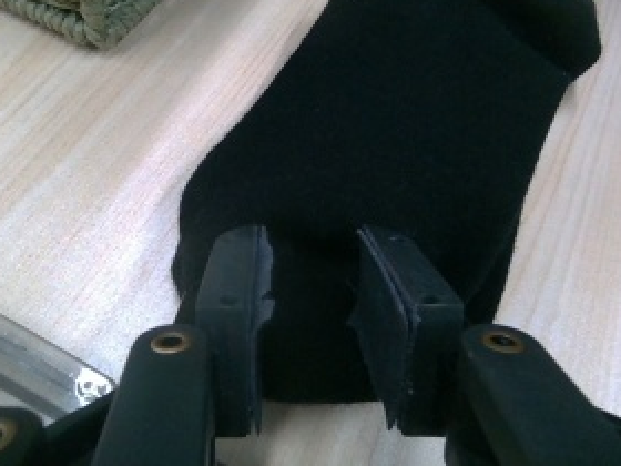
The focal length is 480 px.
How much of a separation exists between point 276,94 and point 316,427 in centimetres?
8.2

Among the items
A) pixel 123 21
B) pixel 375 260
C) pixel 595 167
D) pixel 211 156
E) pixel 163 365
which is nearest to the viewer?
pixel 163 365

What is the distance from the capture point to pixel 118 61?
14.2 centimetres

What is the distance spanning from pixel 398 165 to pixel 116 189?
0.071 m

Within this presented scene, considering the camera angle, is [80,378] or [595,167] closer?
[80,378]

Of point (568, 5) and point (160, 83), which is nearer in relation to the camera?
point (160, 83)

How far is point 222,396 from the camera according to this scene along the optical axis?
0.068 metres

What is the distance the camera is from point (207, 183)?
100mm

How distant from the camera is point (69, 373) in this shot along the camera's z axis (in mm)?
97

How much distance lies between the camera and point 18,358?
9.6cm

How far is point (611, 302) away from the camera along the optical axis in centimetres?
14.1

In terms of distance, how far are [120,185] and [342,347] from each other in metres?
0.073

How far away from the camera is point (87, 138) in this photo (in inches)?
4.99

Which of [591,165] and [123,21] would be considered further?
[591,165]

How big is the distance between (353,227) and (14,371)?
3.01 inches

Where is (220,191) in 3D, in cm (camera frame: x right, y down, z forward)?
(-1.8, -0.8, 9.6)

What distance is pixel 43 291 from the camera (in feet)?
0.345

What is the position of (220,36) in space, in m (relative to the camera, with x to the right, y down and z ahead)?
(-0.030, -0.065, 0.157)

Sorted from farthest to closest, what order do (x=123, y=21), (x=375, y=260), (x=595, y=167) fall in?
(x=595, y=167) > (x=123, y=21) > (x=375, y=260)

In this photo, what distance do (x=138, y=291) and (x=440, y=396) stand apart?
0.071 m

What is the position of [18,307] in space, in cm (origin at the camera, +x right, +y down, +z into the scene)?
(-6.6, 1.7, 10.2)

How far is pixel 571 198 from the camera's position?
0.156 m

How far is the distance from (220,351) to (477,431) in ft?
0.118
